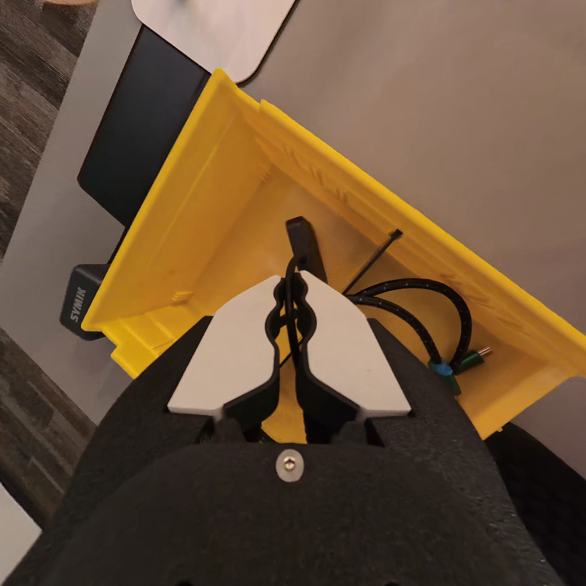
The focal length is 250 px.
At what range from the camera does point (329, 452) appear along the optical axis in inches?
2.03

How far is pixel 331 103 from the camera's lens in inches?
8.81

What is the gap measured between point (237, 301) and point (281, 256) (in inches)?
6.09

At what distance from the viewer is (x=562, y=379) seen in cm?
16.5

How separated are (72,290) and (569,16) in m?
0.474

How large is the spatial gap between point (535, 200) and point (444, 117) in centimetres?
9.9

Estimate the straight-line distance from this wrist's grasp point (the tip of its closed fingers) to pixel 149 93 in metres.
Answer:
0.286

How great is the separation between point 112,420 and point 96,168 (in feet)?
1.164

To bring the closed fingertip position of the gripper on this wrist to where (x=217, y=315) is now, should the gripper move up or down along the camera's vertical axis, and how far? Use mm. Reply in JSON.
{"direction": "down", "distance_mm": 17}

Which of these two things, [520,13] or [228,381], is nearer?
[228,381]

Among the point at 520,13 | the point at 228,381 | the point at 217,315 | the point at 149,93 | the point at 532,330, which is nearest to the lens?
the point at 228,381

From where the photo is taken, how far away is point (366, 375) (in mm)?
73

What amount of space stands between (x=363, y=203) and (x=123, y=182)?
0.287 metres

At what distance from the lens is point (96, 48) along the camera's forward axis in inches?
10.83

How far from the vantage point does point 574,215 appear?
0.628 ft

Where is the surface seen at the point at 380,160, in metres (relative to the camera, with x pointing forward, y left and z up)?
(0.220, -0.078, 0.119)

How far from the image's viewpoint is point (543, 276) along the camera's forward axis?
0.661ft

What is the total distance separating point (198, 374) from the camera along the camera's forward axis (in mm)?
72

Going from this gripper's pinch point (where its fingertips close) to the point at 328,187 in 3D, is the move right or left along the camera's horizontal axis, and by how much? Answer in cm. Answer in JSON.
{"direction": "right", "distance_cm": 2.7}

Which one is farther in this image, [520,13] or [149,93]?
[149,93]

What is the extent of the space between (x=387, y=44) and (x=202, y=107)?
17.6cm

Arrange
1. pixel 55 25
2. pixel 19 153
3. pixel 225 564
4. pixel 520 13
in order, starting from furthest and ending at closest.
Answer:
pixel 19 153 → pixel 55 25 → pixel 520 13 → pixel 225 564

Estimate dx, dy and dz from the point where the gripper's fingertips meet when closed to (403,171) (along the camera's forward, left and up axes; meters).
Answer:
(0.073, -0.099, 0.098)

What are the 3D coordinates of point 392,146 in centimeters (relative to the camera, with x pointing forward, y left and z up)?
(21.6, -8.7, 12.9)

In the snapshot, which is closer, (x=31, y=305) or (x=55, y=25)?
(x=31, y=305)

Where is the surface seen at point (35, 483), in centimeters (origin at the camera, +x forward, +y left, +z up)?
(167.2, 175.3, -129.8)

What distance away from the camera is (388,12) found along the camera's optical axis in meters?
0.204
